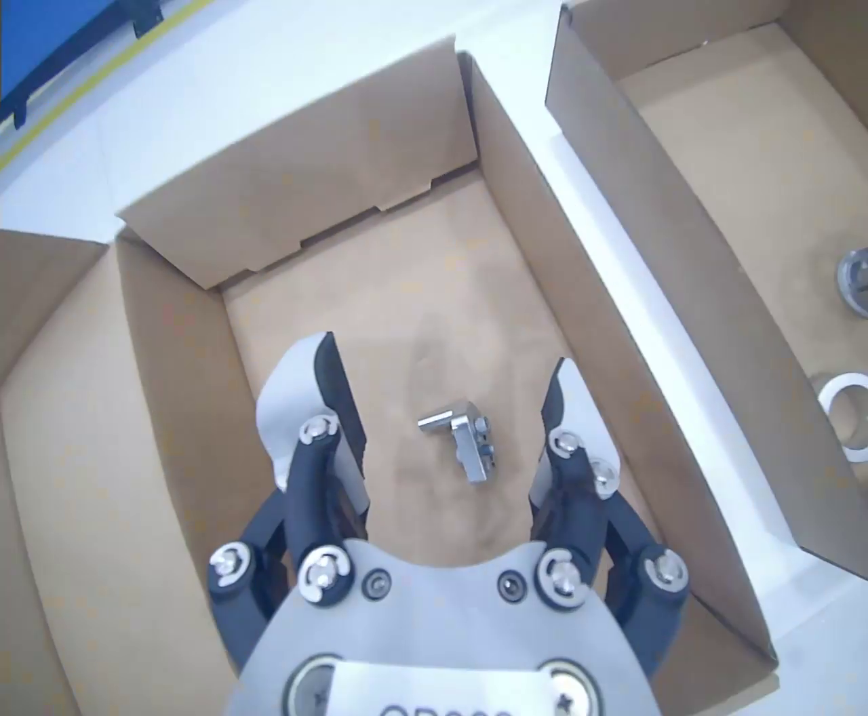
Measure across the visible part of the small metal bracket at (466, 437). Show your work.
Real size ≈ 4.2 cm
Opposite edges: (442, 412), (494, 467)
Size in the image = √((494 − 442)² + (467 − 412)²) = 76 px
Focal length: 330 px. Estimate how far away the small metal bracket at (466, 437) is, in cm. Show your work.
Distance from the camera = focal length × real size / size in the image = 330 × 4.2 / 76 = 18.2 cm
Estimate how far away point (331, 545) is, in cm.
6.3
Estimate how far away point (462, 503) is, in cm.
18.4
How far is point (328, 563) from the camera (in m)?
0.060
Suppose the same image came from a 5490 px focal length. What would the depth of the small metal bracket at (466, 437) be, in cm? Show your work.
Distance from the camera = focal length × real size / size in the image = 5490 × 4.2 / 76 = 303.4 cm
